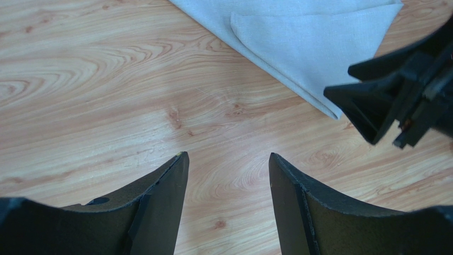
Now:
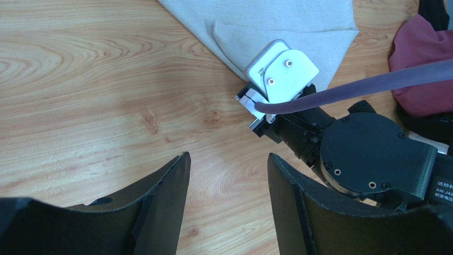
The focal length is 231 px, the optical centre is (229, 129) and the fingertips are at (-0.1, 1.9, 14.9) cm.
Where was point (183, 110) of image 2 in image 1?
[204, 105]
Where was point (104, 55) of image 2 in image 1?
[131, 60]
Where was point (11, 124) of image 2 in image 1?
[62, 124]
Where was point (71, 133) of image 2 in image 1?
[108, 130]
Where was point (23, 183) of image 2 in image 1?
[73, 173]
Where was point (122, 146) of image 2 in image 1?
[150, 140]
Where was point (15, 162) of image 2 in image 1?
[66, 156]
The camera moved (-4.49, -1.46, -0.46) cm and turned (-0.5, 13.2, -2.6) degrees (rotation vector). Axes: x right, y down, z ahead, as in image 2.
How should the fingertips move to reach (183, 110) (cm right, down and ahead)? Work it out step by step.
Match in image 1: (204, 105)
Lens distortion: small
With the camera's turn undone = (204, 105) rotated by (0.5, -13.2, 2.6) degrees = (149, 99)
Parallax in x = 149 - 183 = -34 px
Pixels from centre = 149 - 229 = -80 px
Depth = (focal length * move right - pixels from centre * move ahead) / parallax = (231 * (-4.49) - (-80) * (-0.46)) / (-34) = (-1037.19 - 36.8) / (-34) = -1073.99 / (-34) = 31.6 cm
Right of the camera = (x - centre x) * depth / focal length = (183 - 229) * 31.6 / 231 = -6.3 cm
Down from the camera = (y - centre y) * depth / focal length = (110 - 129) * 31.6 / 231 = -2.6 cm
Offset = (right, down, depth) - fingertips = (-6.3, -2.6, 31.6) - (-0.1, 1.9, 14.9) = (-6.2, -4.5, 16.7) cm
Between the fingers? no
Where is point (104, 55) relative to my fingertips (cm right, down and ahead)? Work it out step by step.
Match in image 1: (131, 60)
Lens distortion: small
With the camera's turn undone = (131, 60) rotated by (0.5, -13.2, 2.6) degrees = (64, 42)
Parallax in x = 64 - 104 = -40 px
Pixels from centre = 64 - 229 = -165 px
Depth = (focal length * move right - pixels from centre * move ahead) / parallax = (231 * (-4.49) - (-165) * (-0.46)) / (-40) = (-1037.19 - 75.9) / (-40) = -1113.09 / (-40) = 27.8 cm
Right of the camera: about -15.3 cm
Down from the camera: about -9.0 cm
Offset = (right, down, depth) - fingertips = (-15.3, -9.0, 27.8) - (-0.1, 1.9, 14.9) = (-15.2, -10.9, 12.9) cm
Between the fingers? no
